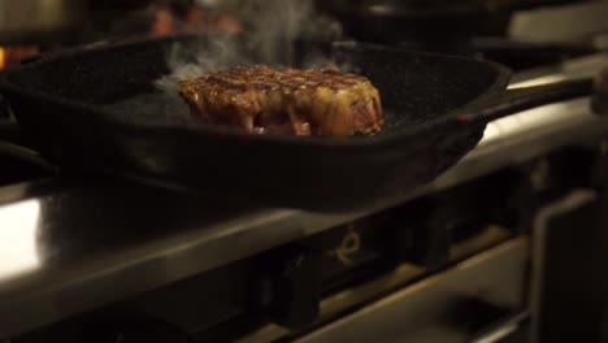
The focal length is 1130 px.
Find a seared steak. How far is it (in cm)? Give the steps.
Location: (285, 101)
Endpoints: (181, 94), (381, 107)
Apparent size = √((381 − 181)² + (107 − 94)²) = 200 px
Physical size ≈ 11.9 cm
Depth = focal length × physical size ÷ apparent size = 1130 × 11.9 ÷ 200 = 67.2 cm
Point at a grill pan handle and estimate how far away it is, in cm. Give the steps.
Location: (525, 99)
Endpoints: (456, 117), (593, 82)
Apparent size = √((593 − 456)² + (117 − 82)²) = 141 px
Physical size ≈ 7.6 cm
Depth = focal length × physical size ÷ apparent size = 1130 × 7.6 ÷ 141 = 60.9 cm
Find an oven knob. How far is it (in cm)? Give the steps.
Location: (292, 287)
Endpoints: (287, 328), (298, 248)
Apparent size = √((298 − 287)² + (328 − 248)²) = 81 px
Physical size ≈ 4.7 cm
Depth = focal length × physical size ÷ apparent size = 1130 × 4.7 ÷ 81 = 65.6 cm
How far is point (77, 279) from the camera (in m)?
0.566
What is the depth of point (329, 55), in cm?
81.7
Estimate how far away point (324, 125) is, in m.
0.656
